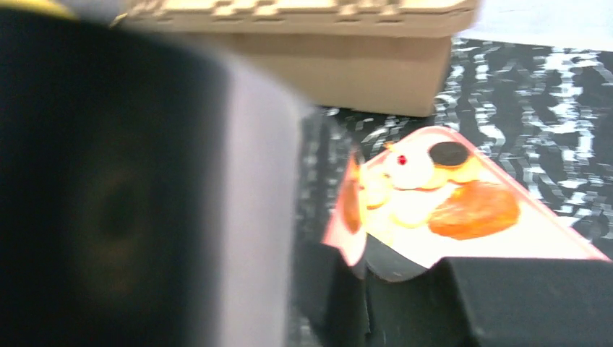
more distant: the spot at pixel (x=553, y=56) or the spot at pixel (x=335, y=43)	the spot at pixel (x=553, y=56)
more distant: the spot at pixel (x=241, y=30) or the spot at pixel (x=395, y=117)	the spot at pixel (x=395, y=117)
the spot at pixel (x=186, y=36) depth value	39cm
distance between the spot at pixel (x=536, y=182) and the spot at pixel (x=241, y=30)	38cm
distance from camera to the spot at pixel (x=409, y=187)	37cm
